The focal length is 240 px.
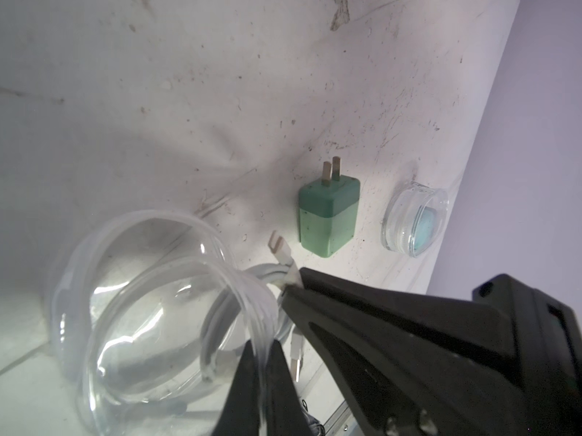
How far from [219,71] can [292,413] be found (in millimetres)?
121

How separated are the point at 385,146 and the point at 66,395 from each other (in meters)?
0.283

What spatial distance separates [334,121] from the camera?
0.182 meters

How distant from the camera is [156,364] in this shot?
11.4 centimetres

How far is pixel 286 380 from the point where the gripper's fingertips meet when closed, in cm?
2.3

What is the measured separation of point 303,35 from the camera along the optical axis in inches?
5.41

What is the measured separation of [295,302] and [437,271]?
0.740m

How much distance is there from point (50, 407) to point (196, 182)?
0.346 ft

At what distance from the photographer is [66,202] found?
0.077m

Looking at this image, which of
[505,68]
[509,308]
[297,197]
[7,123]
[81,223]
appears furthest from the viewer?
[505,68]

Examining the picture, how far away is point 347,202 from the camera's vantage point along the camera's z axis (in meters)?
0.172

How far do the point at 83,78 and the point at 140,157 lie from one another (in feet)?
0.093

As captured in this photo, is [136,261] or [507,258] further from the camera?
[507,258]

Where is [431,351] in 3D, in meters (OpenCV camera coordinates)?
(0.048, 0.043, 0.091)

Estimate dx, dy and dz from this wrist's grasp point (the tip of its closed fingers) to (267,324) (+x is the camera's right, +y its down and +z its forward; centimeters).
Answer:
(0.1, -1.2, -0.3)

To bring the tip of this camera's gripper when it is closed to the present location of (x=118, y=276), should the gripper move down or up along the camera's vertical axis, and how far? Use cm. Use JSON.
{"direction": "up", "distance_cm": 2.7}

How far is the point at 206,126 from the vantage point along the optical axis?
0.108 meters

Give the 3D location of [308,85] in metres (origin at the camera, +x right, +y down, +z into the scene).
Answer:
(0.010, -0.076, 0.151)

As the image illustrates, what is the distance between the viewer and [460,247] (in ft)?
2.258

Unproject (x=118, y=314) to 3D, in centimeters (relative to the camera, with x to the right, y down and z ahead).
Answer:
(-7.3, 3.8, 9.7)

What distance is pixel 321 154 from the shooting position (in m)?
0.181

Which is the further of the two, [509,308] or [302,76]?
[302,76]

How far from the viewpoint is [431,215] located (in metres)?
0.328

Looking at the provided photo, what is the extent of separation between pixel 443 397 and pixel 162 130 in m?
0.131

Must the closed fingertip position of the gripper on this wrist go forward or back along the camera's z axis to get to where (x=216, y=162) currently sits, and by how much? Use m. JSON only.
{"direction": "forward", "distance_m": 0.022}

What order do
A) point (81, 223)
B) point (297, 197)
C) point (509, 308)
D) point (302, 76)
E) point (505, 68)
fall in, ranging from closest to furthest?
point (81, 223)
point (509, 308)
point (302, 76)
point (297, 197)
point (505, 68)

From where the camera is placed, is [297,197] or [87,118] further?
[297,197]
